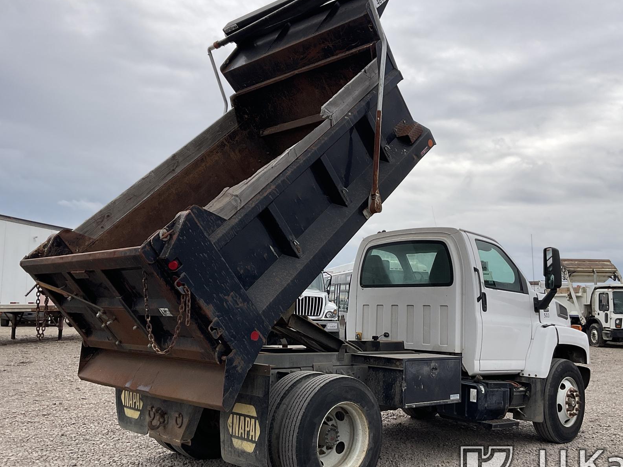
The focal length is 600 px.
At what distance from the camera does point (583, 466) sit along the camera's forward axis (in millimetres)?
5514

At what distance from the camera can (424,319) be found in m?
5.92

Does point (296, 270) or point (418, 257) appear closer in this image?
point (296, 270)

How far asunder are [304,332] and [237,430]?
3.84 ft

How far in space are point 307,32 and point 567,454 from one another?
4.90 meters

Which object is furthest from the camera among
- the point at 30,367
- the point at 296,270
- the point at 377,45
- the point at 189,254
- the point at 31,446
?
the point at 30,367

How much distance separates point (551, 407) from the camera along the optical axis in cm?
622

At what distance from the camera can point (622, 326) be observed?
21.0 m

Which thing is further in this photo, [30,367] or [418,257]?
[30,367]

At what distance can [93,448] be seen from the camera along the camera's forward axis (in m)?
5.98

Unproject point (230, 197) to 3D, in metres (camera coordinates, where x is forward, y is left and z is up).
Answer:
(3.98, 0.53, 0.24)

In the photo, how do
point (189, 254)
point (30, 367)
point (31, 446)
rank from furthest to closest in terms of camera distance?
point (30, 367) → point (31, 446) → point (189, 254)

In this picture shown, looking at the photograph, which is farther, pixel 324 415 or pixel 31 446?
pixel 31 446

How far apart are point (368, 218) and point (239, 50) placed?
2.57 m

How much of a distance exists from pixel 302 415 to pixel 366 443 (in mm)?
747

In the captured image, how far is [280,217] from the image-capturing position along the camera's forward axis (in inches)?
165

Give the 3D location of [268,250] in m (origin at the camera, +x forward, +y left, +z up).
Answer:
(4.17, 0.30, -0.12)

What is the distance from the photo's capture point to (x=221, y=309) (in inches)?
147

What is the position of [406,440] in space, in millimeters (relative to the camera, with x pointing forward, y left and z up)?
(6413, -1029, -2238)

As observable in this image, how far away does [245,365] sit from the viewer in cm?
383

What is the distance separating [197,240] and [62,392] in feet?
23.8

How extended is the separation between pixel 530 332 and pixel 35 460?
16.5 ft

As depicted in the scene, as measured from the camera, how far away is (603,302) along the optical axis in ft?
71.2
